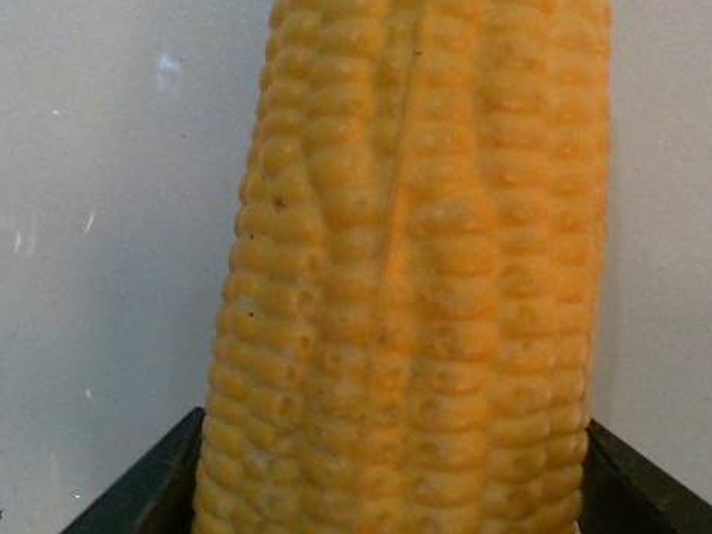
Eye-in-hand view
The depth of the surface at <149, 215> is 4.5 in.
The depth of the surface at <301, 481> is 2.6 in.
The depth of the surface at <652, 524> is 3.0 in.
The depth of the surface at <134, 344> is 4.6 in.
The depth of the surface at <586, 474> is 3.7 in.
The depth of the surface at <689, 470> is 4.0 in.
